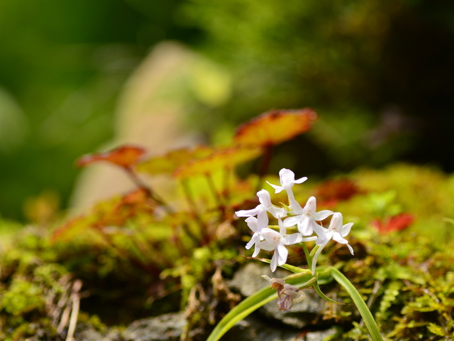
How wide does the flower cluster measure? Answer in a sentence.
The flower cluster is roughly 3 centimetres across.
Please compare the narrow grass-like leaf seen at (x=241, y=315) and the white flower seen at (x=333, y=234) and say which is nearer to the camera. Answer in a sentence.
Between the narrow grass-like leaf seen at (x=241, y=315) and the white flower seen at (x=333, y=234), the one that comes first in depth is the white flower.
